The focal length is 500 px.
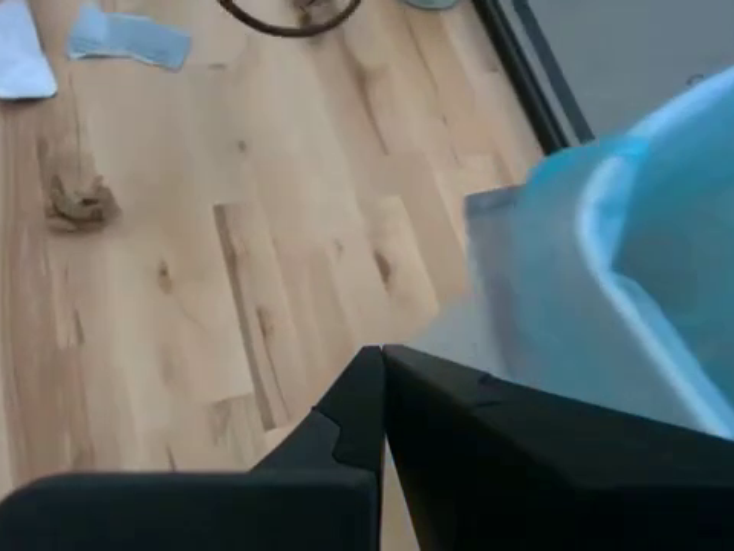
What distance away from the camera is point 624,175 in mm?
162

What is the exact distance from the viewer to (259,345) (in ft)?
1.297

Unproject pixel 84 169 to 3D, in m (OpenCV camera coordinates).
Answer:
(-0.242, -0.091, 0.407)

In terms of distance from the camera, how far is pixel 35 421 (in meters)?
0.331

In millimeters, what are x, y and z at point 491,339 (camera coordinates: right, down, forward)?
(48, 25, 196)

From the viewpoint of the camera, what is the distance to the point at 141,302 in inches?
14.99

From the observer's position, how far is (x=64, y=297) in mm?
366

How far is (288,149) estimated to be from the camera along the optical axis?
1.538 ft

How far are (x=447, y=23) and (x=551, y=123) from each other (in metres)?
0.172

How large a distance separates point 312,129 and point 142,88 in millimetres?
164

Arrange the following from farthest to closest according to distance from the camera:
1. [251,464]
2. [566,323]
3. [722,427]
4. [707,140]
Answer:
[251,464] → [707,140] → [566,323] → [722,427]

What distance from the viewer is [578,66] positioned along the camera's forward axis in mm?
1855

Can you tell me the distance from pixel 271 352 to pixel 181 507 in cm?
37.0

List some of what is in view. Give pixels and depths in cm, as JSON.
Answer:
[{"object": "wastebasket", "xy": [698, 306], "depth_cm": 27.6}]

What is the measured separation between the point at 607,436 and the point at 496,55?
618 mm

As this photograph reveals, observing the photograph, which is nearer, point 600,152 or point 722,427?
point 722,427

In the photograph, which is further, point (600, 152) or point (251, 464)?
point (251, 464)

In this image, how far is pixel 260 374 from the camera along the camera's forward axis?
0.387m
